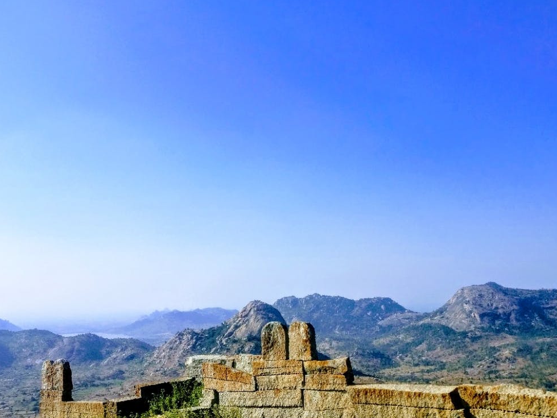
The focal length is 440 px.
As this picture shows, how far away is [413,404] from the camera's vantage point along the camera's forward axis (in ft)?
24.8

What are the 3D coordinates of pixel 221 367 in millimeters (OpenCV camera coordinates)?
(-1327, 3748, 9814)

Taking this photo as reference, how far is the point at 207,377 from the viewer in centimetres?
999

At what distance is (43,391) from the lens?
1201 centimetres

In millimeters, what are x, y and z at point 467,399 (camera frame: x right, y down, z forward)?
(3259, 3351, 7360)

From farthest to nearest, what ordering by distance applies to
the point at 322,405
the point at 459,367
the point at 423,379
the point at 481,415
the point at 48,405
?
the point at 459,367 > the point at 423,379 > the point at 48,405 > the point at 322,405 > the point at 481,415

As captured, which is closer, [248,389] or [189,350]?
[248,389]

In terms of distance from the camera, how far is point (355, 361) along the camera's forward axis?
6991 centimetres

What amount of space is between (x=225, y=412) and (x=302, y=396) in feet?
5.33

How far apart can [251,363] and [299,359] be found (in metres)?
1.37

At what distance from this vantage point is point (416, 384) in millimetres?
8448

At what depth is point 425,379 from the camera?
5638 cm

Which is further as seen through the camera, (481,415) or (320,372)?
(320,372)

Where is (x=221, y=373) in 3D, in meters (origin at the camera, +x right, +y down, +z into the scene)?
(-1.32, 3.86, 9.77)

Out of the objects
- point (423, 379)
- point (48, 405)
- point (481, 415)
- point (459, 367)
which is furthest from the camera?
point (459, 367)

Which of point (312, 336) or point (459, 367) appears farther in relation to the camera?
point (459, 367)

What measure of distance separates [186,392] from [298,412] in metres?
4.07

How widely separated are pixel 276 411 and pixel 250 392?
0.72 metres

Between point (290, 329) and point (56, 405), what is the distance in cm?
737

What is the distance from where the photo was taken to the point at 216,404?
9.49 metres

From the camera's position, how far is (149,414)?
33.3 ft

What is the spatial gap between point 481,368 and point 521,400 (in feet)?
228

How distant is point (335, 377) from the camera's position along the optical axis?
8.52 metres
